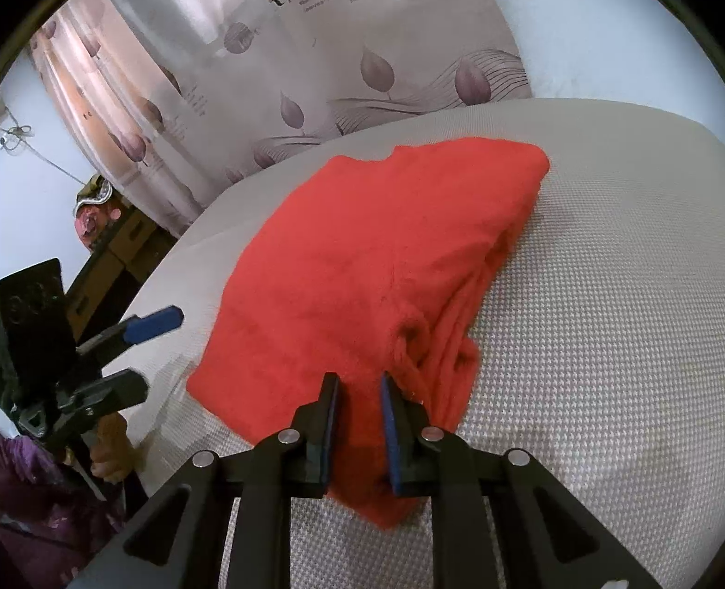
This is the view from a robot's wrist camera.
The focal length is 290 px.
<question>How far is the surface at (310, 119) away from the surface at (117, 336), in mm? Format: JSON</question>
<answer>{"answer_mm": 544}</answer>
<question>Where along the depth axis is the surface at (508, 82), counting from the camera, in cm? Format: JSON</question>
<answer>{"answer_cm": 30.4}</answer>
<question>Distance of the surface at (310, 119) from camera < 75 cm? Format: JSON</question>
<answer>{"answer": true}</answer>
